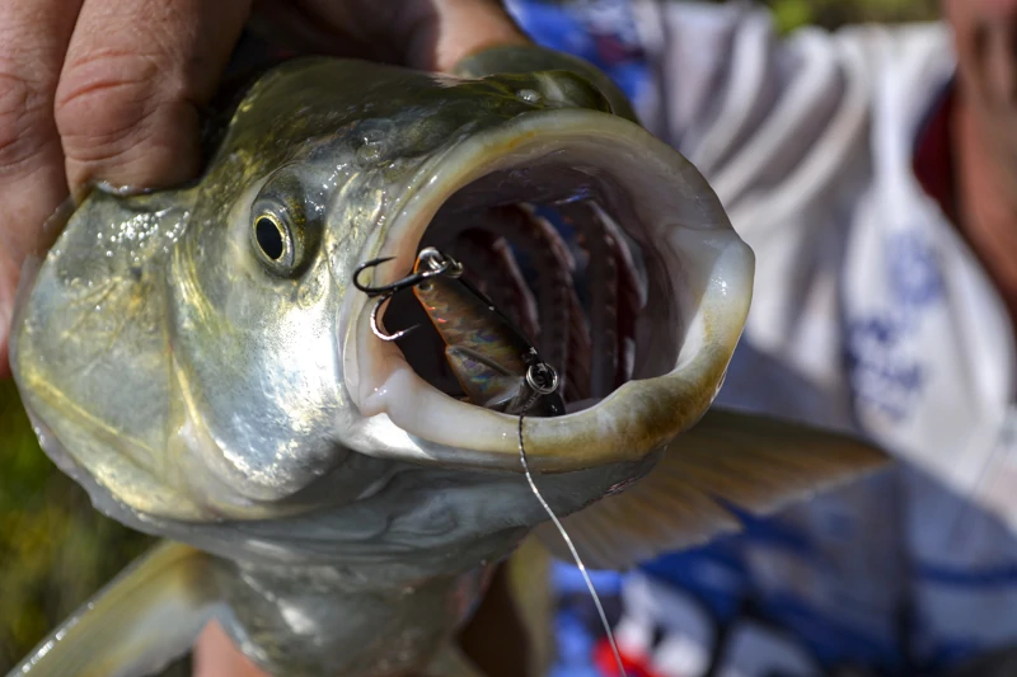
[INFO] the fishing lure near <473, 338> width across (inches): 0.5
